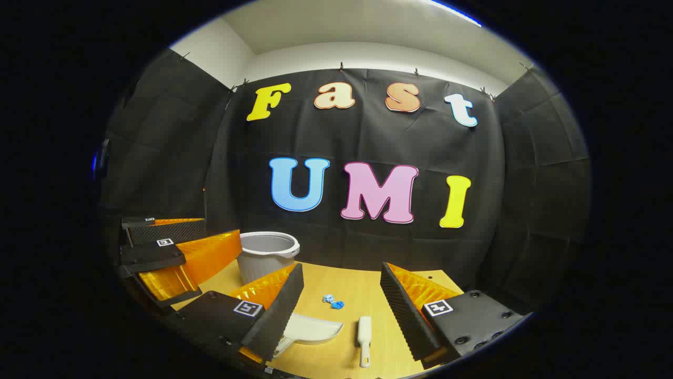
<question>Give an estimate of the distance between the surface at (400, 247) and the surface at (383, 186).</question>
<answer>About 34.1cm, straight-line.</answer>
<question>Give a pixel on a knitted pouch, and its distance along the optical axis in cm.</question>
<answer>I can't see the knitted pouch here.</answer>
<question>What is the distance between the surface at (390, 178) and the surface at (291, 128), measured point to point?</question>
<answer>58.1cm</answer>
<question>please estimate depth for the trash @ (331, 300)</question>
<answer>Approximately 47.9cm.</answer>
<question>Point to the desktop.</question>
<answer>(363, 287)</answer>
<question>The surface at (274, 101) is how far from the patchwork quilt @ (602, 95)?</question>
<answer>I can't see the patchwork quilt here.</answer>
